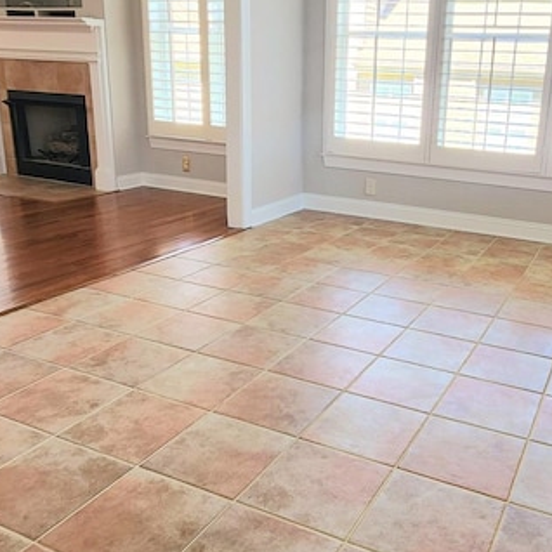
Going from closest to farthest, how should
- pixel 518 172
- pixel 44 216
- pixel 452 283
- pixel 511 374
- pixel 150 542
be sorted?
pixel 150 542 < pixel 511 374 < pixel 452 283 < pixel 518 172 < pixel 44 216

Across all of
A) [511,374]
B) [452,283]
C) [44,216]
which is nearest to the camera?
[511,374]

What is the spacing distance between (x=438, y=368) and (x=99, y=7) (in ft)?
14.9

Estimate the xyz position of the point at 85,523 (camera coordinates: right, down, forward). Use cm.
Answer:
(-48, 64, 167)

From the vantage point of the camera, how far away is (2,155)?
6.40 meters

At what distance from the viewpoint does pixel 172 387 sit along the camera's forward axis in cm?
232

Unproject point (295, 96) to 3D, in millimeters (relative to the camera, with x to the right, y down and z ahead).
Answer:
(186, -1450, 4757)

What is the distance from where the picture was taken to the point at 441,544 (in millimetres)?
1495

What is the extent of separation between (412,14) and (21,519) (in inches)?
153

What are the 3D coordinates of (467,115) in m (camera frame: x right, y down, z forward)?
(1.41, -1.18, 4.13)

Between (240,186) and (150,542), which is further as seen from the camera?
(240,186)

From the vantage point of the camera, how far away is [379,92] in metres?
4.44

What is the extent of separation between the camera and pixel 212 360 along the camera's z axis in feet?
8.29

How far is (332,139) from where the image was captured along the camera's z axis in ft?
15.7

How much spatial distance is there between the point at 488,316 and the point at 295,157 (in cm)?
253

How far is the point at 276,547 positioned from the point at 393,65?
371 cm

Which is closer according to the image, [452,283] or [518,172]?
[452,283]

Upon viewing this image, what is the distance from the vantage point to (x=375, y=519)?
1.60 meters

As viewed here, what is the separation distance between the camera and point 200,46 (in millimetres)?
5221

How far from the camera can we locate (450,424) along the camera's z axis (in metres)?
2.00

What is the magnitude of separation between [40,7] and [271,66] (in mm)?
2703

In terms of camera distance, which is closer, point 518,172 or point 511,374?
point 511,374

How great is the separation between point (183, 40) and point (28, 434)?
413cm
